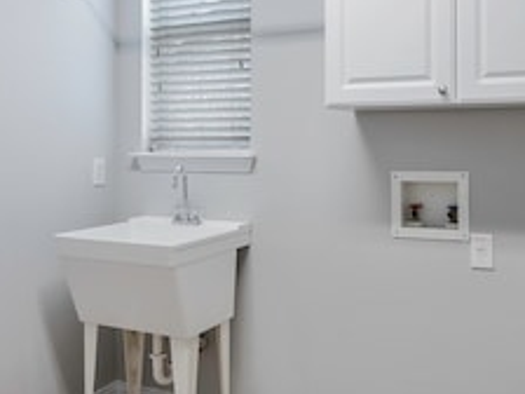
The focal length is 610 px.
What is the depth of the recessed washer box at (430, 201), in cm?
236.5
